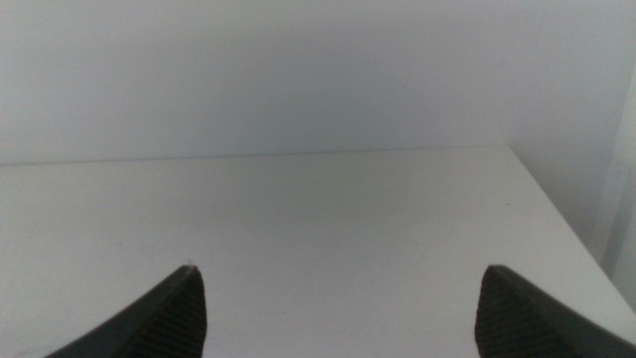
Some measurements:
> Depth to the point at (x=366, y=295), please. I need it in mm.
380 millimetres
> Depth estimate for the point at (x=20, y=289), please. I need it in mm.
414 millimetres
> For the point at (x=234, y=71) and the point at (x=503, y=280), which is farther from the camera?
the point at (x=234, y=71)
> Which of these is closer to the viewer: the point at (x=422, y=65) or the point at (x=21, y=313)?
the point at (x=21, y=313)
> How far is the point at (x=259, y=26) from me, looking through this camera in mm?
571 millimetres
